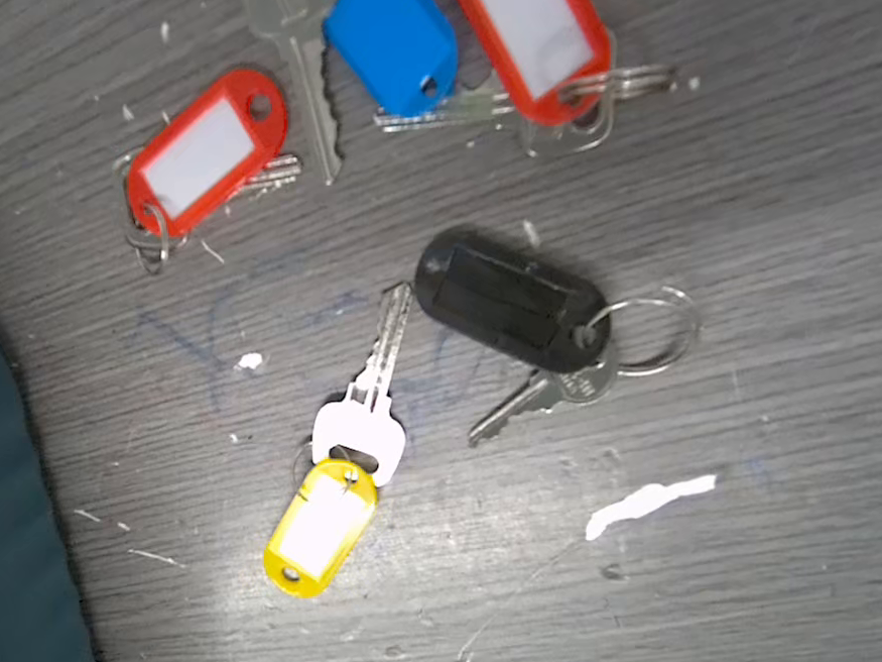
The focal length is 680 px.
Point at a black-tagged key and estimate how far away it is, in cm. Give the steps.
Location: (493, 294)
Endpoints: (419, 261), (606, 343)
Span in pixels = √((606 − 419)² + (343 − 261)²) = 204 px
Physical span ≈ 4.9 cm
Distance = focal length × physical span / span in pixels = 680 × 4.9 / 204 = 16.3 cm
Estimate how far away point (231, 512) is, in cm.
21.5
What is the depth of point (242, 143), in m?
0.173
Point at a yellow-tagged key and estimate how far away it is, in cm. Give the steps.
Location: (332, 509)
Endpoints: (288, 509), (353, 547)
Span in pixels = √((353 − 288)² + (547 − 509)²) = 75 px
Physical span ≈ 2.2 cm
Distance = focal length × physical span / span in pixels = 680 × 2.2 / 75 = 19.9 cm
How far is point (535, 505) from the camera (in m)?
0.186
